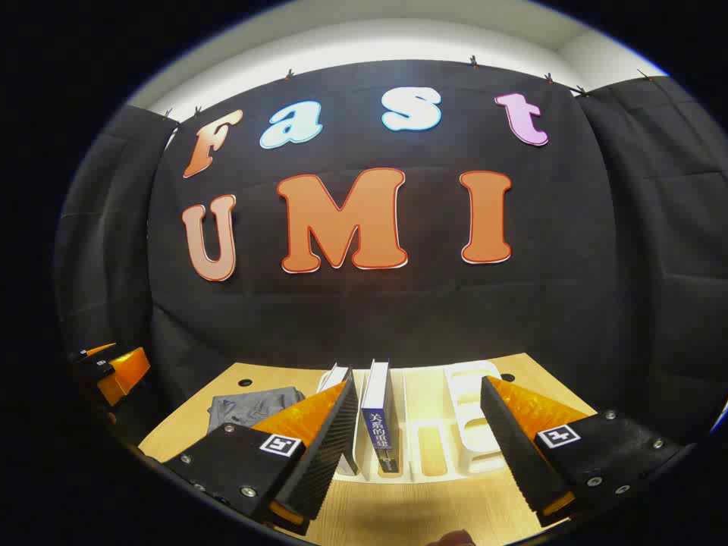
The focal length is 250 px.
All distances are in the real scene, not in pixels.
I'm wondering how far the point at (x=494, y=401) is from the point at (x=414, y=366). 69.4 centimeters.
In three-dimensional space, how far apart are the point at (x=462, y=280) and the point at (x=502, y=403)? 60.2 centimeters.
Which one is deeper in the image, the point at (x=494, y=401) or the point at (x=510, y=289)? The point at (x=510, y=289).
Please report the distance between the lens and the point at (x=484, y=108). 53.2 centimeters.
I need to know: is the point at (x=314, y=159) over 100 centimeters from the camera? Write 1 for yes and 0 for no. 0
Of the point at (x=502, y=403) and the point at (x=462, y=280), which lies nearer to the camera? The point at (x=502, y=403).
